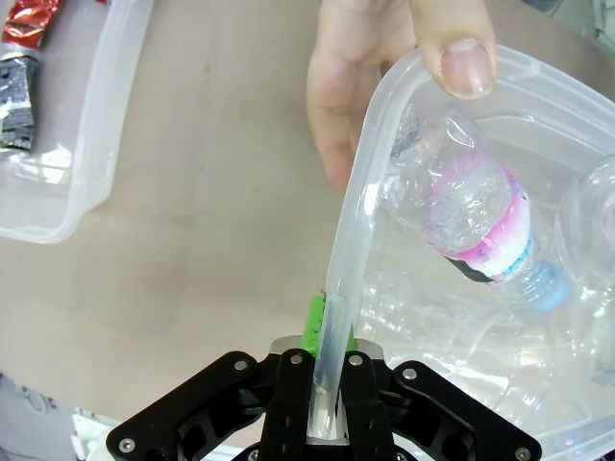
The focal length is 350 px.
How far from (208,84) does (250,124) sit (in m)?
0.056

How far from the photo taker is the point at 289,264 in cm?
33.2

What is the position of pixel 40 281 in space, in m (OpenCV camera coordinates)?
(-0.314, 0.055, 0.323)

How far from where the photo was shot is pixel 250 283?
0.334 m

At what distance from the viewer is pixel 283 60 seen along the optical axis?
289 millimetres

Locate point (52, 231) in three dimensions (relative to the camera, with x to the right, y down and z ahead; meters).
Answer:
(-0.194, -0.003, 0.215)

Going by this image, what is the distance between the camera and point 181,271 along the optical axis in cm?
32.8

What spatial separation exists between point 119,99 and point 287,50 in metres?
0.166

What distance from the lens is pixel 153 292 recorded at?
332 mm

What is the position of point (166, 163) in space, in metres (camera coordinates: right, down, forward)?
(-0.132, -0.067, 0.305)

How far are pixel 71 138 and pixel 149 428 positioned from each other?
1.087 feet

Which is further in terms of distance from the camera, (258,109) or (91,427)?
(91,427)

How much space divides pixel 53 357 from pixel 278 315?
1.019 ft

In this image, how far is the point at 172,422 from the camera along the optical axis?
0.078 meters

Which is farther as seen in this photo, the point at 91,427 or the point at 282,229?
the point at 91,427

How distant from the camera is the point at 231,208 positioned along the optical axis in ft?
1.040

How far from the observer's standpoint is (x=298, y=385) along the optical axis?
9.5 cm

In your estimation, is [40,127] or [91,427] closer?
[40,127]

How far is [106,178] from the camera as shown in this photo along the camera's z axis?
295 mm

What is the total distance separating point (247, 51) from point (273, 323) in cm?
26.5

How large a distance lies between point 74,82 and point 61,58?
0.038 meters
